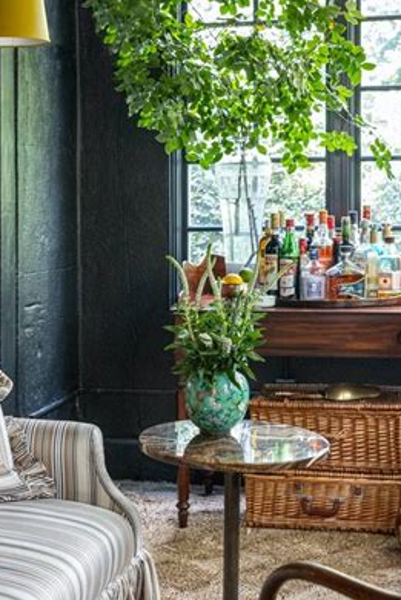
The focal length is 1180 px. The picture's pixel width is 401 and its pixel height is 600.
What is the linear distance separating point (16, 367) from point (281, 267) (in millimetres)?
1103

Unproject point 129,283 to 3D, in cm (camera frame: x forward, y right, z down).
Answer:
(524, -32, -8)

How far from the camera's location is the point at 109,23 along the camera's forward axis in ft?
15.8

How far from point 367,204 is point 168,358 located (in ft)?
3.63

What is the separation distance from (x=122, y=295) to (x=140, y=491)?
864 mm

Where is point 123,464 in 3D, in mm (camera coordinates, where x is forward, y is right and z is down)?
(5293, -344, 734)

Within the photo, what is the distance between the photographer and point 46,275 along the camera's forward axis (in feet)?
16.0

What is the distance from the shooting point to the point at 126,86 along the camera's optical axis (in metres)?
4.86

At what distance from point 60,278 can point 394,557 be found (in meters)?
1.85

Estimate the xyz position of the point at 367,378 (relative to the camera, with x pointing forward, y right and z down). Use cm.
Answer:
(505, 71, 33)

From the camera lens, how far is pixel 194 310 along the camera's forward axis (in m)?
3.25

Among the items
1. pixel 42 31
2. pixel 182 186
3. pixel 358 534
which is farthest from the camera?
pixel 182 186

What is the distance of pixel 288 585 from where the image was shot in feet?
12.6

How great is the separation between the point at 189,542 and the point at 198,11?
7.58 ft

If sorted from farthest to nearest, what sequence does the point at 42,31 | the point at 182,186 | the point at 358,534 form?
the point at 182,186, the point at 358,534, the point at 42,31

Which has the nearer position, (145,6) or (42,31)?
(42,31)

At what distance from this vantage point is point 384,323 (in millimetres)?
4414

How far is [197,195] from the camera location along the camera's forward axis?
522 cm

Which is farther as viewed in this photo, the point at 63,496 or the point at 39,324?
the point at 39,324

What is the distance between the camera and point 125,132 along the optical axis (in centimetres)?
519

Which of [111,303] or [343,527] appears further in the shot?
[111,303]

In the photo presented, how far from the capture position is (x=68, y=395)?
5.17 metres

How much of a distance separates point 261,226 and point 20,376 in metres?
1.19
